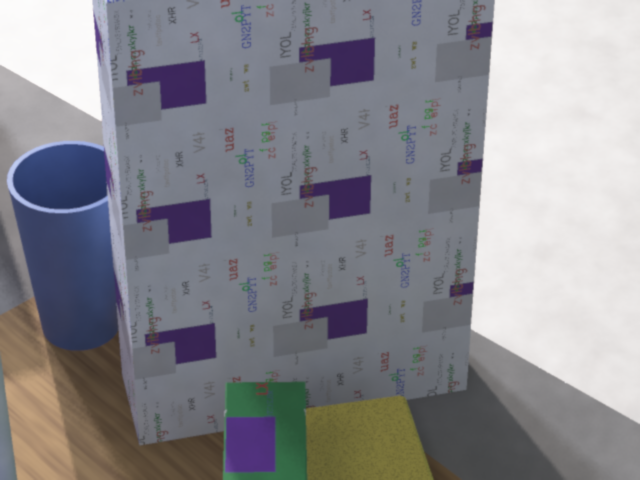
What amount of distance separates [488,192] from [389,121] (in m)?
1.476

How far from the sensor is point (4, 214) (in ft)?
4.136

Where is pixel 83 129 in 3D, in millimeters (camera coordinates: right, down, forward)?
(-162, -76, 1333)

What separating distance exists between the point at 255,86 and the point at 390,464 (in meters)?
0.219

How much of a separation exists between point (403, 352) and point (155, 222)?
7.16 inches

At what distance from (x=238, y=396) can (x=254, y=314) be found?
16.2 cm

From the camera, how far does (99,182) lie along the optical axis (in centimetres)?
114.0

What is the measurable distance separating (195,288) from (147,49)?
0.156 meters

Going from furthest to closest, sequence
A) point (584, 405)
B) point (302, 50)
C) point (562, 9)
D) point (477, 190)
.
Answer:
1. point (562, 9)
2. point (584, 405)
3. point (477, 190)
4. point (302, 50)

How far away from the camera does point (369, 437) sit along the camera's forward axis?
1.050 metres

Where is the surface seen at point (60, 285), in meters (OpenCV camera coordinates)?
(-0.149, 0.026, 1.122)

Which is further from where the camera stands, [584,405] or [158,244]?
[584,405]

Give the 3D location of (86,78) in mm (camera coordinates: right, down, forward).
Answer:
(-318, -220, 2652)

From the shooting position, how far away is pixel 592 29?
2.751 meters

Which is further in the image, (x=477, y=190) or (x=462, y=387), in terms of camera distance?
(x=462, y=387)

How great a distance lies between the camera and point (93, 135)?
132.7cm

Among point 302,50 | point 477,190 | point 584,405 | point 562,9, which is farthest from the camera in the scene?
point 562,9

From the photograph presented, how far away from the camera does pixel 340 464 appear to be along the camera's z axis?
1.034 meters

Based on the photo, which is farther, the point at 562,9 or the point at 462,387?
the point at 562,9

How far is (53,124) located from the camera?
1.337 meters

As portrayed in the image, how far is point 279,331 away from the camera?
42.14 inches

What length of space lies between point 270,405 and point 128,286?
0.160 m

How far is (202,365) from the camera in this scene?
1072mm
